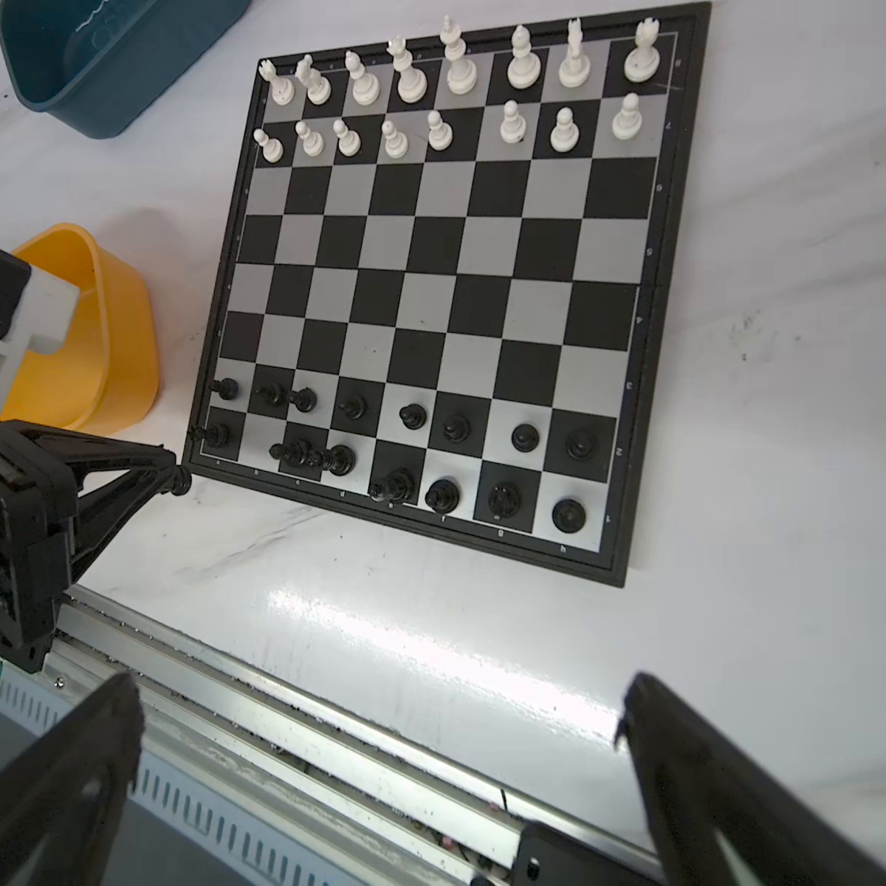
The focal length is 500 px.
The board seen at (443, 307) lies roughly 26 centimeters from the fingertips.
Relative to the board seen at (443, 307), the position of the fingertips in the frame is lower.
